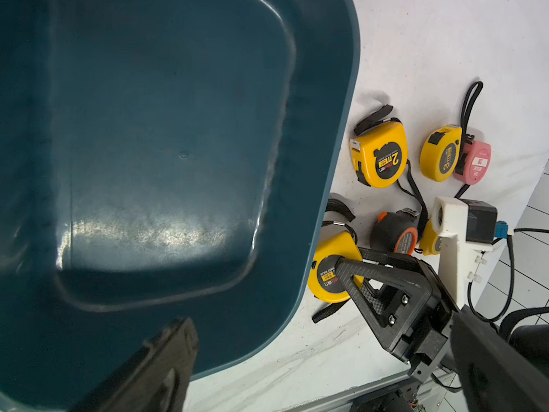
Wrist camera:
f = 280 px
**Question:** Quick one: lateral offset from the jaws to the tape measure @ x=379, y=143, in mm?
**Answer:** 63 mm right.

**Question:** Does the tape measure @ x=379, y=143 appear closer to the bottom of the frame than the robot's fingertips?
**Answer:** No.

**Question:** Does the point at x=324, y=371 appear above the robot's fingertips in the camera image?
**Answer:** No.

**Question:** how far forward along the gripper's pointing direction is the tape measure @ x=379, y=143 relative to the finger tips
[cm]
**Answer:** About 17.9 cm.

